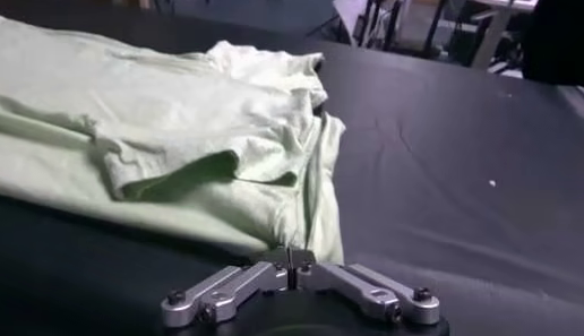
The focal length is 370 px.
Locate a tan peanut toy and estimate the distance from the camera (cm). Not in frame.
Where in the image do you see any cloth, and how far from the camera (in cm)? (x=132, y=122), 33 centimeters
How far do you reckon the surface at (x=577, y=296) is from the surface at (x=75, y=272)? About 33 centimeters.
